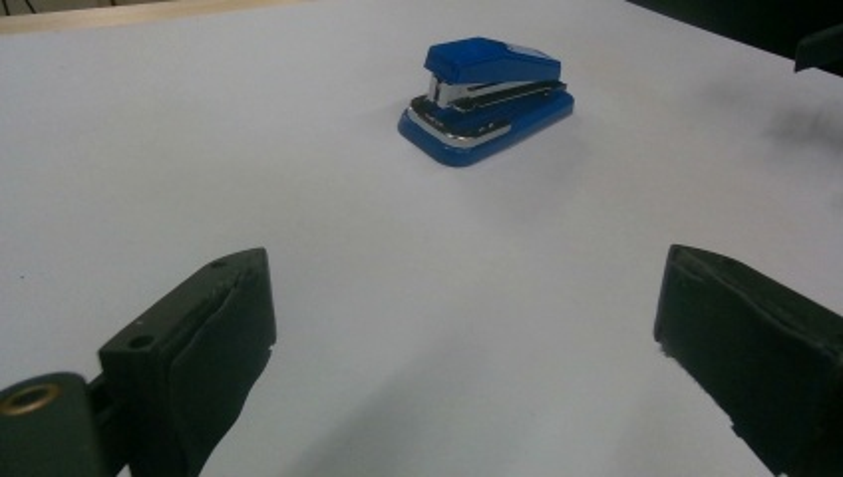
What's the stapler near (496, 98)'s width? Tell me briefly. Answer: It measures about 0.068 m.
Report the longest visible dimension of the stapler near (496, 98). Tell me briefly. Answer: I'd put the stapler near (496, 98) at 0.108 m.
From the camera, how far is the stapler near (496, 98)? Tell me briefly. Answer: It's about 0.267 m away.
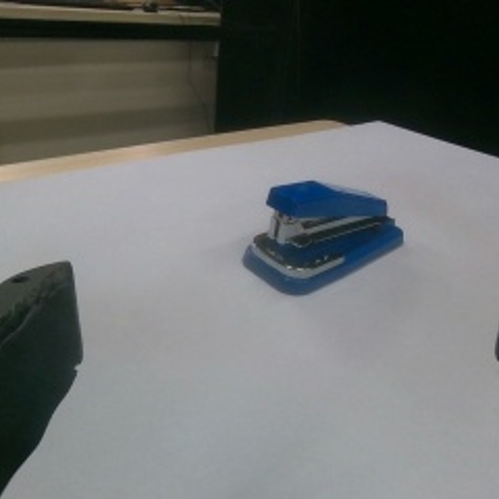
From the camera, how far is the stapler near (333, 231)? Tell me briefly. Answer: It's about 0.318 m away.
